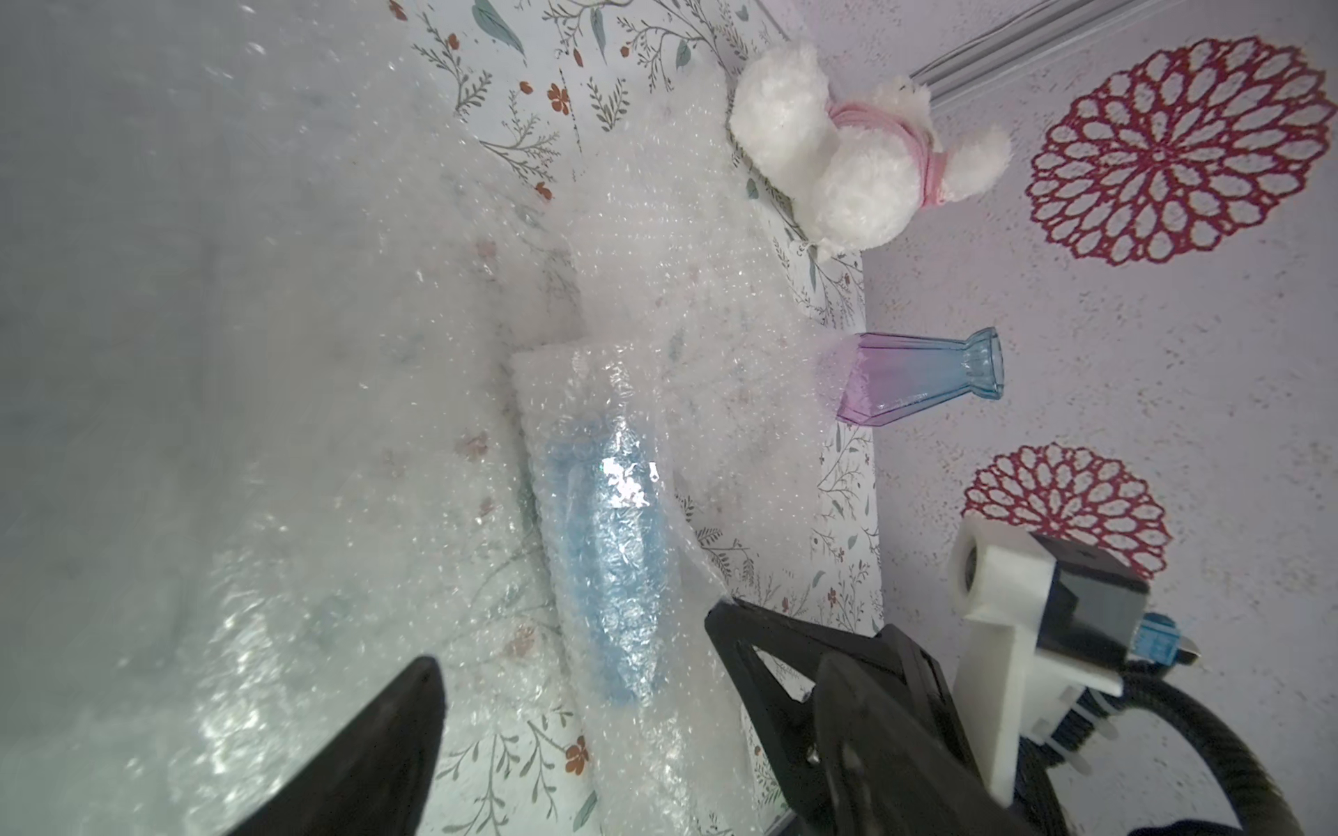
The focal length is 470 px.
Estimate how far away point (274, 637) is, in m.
0.164
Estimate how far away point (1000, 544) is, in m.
0.156
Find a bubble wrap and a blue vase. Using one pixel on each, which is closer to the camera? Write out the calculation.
Bubble wrap: at (638, 587), depth: about 21.9 cm
Blue vase: at (913, 373), depth: about 43.2 cm
Compare the depths: 21.9 < 43.2
Answer: bubble wrap
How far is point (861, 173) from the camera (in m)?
0.330
